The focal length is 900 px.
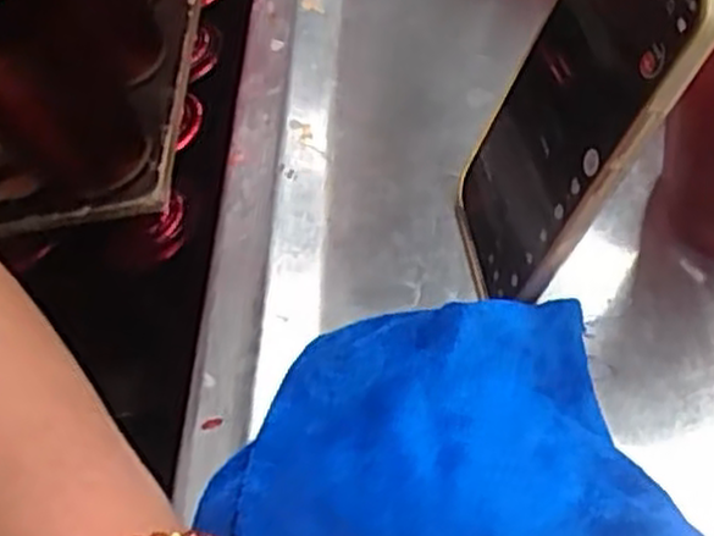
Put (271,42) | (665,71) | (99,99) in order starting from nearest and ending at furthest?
(665,71) < (271,42) < (99,99)

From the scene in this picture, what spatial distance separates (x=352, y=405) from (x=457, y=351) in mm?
38

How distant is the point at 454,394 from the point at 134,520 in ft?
0.33

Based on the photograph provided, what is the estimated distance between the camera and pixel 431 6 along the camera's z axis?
0.47 metres

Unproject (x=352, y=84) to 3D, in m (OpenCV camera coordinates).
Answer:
(-0.001, -0.089, 0.444)

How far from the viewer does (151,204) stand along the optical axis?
657 millimetres

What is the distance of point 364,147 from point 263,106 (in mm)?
52

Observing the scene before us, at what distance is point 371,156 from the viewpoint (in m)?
0.42

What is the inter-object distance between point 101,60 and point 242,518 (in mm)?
382

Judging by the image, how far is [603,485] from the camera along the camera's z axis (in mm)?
285

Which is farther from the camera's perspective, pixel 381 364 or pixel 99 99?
pixel 99 99

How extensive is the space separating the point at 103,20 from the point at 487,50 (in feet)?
0.85

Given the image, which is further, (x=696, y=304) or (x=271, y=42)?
(x=271, y=42)

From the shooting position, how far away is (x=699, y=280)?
1.133ft

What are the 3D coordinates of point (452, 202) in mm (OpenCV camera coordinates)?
(42, -28, 391)

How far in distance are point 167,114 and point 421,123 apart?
12.27 inches

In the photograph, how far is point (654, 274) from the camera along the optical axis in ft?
1.16

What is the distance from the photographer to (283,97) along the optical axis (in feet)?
1.44

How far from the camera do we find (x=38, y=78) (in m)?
0.59

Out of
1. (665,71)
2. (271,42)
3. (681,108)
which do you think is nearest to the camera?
(665,71)

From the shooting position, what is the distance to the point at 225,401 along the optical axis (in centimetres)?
35.3

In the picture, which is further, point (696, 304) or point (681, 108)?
point (696, 304)

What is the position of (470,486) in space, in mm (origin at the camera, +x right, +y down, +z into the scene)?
(35, 66, 277)
